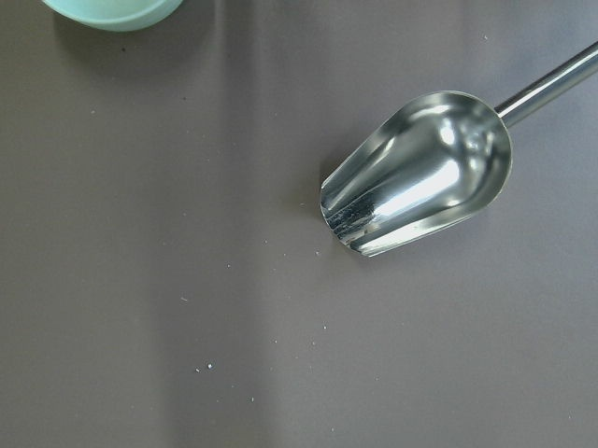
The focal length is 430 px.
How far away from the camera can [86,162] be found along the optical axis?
0.361 meters

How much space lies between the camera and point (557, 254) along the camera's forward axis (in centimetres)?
35.6

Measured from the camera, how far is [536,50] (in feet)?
1.154

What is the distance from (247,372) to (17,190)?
9.73 inches

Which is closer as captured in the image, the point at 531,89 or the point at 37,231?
the point at 531,89

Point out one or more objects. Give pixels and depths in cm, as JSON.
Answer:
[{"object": "metal scoop", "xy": [421, 172], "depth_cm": 33.7}]

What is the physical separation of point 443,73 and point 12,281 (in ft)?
1.313

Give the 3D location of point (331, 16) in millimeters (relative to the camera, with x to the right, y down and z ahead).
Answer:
(25, -170, 354)

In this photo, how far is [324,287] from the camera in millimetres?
361

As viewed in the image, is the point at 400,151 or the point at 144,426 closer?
the point at 400,151

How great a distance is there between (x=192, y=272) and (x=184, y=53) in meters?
0.182

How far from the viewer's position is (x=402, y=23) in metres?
0.353

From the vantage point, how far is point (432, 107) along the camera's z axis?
32.2 centimetres

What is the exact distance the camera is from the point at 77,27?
1.176 feet

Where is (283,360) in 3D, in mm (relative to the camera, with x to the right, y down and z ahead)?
(-14, 116, 363)

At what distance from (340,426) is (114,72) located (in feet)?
1.153

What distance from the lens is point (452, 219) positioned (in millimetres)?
333
